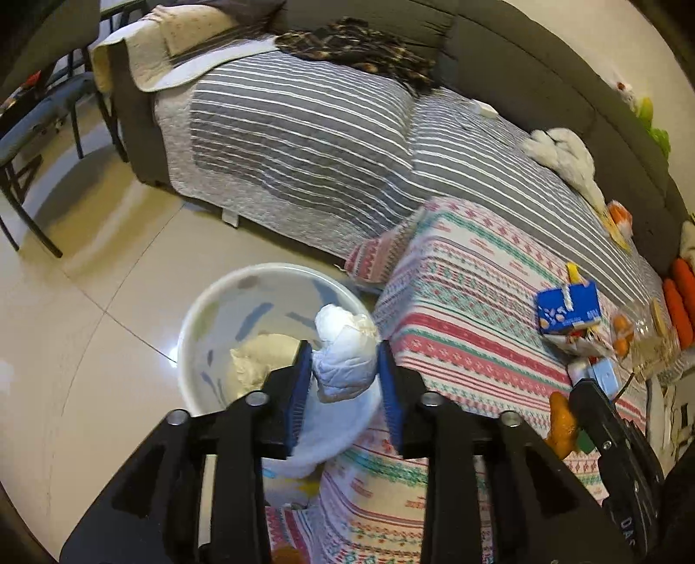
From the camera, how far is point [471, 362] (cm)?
About 24 centimeters.
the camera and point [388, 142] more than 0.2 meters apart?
Yes.
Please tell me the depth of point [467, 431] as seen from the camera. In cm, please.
About 6 centimeters.
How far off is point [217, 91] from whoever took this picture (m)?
About 0.34 meters.
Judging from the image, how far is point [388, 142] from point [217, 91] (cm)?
About 32 centimeters.
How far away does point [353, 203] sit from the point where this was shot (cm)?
About 45 centimeters.
